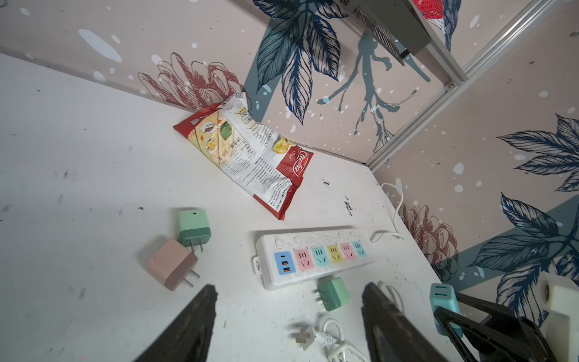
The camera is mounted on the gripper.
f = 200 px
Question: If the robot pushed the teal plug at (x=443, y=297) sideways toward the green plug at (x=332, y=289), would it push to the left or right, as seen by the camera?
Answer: left

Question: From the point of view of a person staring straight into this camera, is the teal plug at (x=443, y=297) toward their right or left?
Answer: left

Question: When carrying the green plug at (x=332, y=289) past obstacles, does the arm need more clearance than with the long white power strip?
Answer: no

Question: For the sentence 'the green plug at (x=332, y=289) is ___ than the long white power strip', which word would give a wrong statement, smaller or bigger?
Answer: bigger

